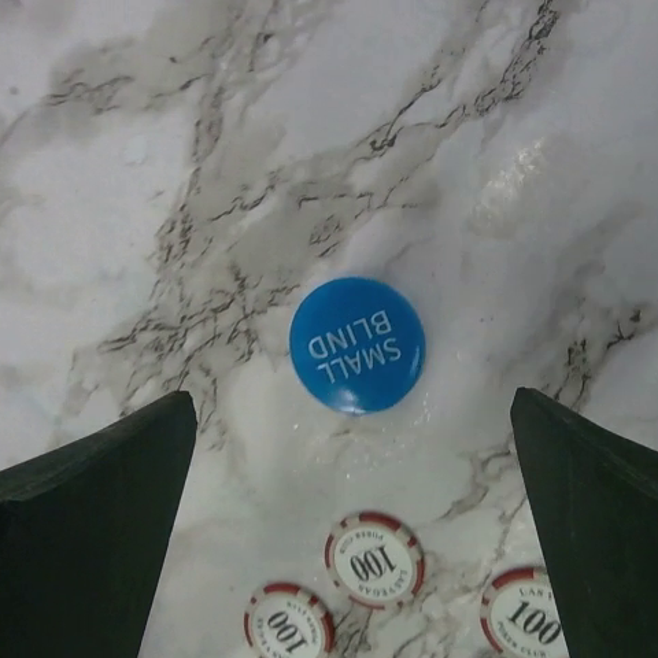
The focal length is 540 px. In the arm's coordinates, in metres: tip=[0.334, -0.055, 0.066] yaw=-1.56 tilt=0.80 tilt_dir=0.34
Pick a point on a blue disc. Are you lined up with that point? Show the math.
Blue disc: pixel (359, 344)
Going straight down, the gripper lands at: (397, 373)
Offset right in the image ≈ -0.014 m
Offset up in the image ≈ 0.010 m
Image right, in the arm's axes = (cos(yaw), sin(yaw)) = (cos(-1.56), sin(-1.56)) = (0.011, -1.000)
Image up, in the arm's axes = (-sin(yaw), cos(yaw)) = (1.000, 0.011)
Move = offset right * image right + offset up * image up = -0.014 * (0.011, -1.000) + 0.010 * (1.000, 0.011) = (0.010, 0.014) m
New position = tip + move = (0.334, -0.055) + (0.010, 0.014) = (0.344, -0.041) m
Length of the move = sqrt(0.010^2 + 0.014^2) = 0.017 m
Lined up (within 0.02 m)? 0.017 < 0.02, so yes
